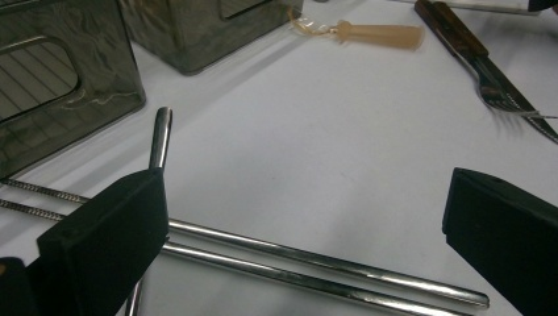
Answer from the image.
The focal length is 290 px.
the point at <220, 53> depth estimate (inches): 8.8
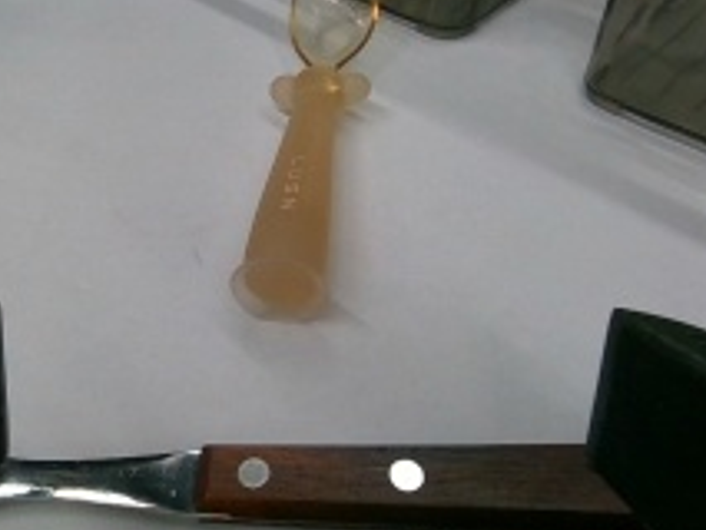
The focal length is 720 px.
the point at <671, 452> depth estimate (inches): 3.4
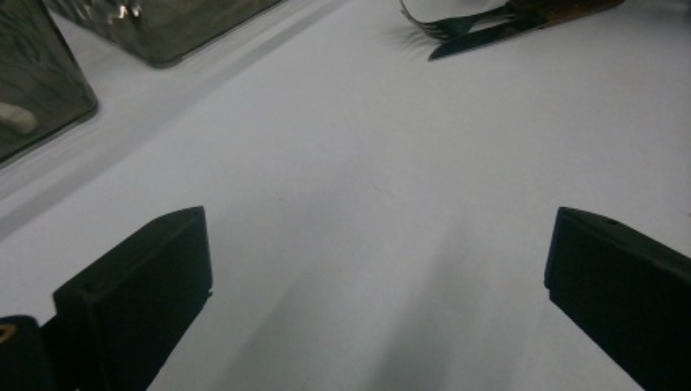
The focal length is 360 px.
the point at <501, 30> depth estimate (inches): 9.8
